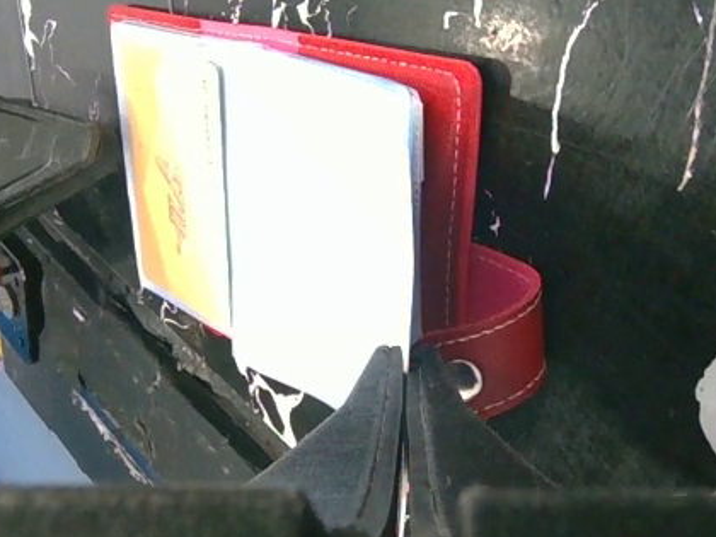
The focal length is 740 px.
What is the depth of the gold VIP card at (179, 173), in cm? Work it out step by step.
Actual size ≈ 9.3 cm
Endpoints: (164, 29), (194, 315)
Size in the image = √((194 - 164)² + (315 - 29)²) = 288 px
Depth = focal length · actual size / size in the image = 740 · 9.3 / 288 = 23.9 cm
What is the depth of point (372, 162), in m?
0.170
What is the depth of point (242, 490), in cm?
3.4
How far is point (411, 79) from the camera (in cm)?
16.3
